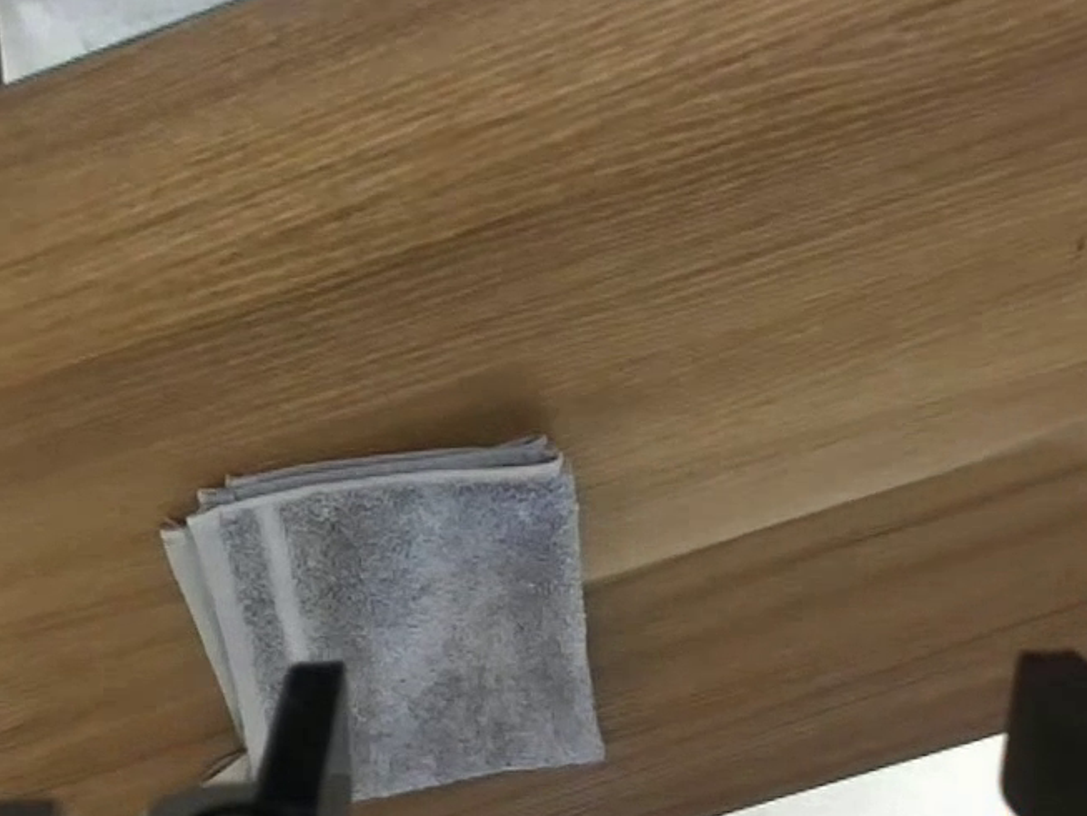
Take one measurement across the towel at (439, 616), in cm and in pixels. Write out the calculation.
True size ≈ 17.3 cm
Edges: (208, 653), (583, 594)
Size in the image = √((583 - 208)² + (653 - 594)²) = 380 px
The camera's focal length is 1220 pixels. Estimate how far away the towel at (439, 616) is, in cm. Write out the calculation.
Depth = focal length × true size / size in the image = 1220 × 17.3 / 380 = 55.5 cm
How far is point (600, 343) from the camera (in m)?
0.52
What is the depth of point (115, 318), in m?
0.50
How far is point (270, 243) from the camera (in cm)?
48.9
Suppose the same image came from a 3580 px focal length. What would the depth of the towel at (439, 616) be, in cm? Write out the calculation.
Depth = focal length × true size / size in the image = 3580 × 17.3 / 380 = 163.0 cm
